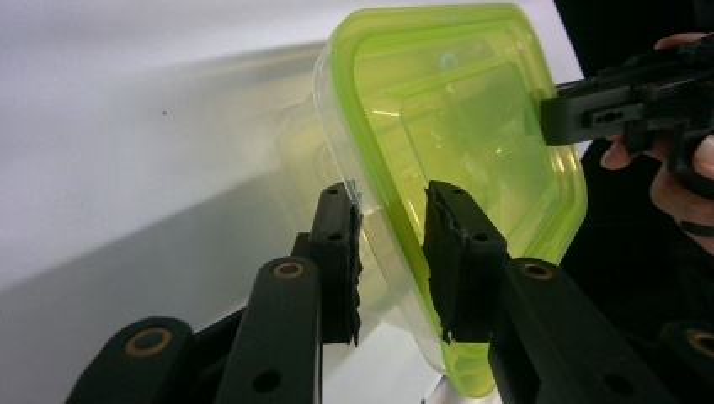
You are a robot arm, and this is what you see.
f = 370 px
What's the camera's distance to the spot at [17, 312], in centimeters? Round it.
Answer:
8
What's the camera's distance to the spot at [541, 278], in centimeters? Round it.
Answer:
7
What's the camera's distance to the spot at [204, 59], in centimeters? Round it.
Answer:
12
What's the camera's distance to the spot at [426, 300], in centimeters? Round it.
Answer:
9
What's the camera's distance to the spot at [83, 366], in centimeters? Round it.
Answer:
9
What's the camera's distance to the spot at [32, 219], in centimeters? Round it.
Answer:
9
